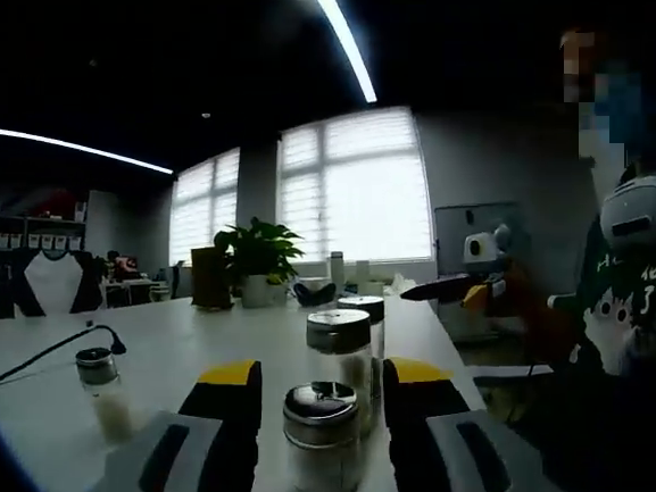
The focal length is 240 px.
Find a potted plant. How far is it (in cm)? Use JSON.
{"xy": [257, 252], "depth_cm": 94.2}
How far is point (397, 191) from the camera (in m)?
2.365
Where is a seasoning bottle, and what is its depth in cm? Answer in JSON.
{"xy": [321, 409], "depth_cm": 11.0}
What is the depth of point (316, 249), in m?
2.716
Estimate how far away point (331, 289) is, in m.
0.934
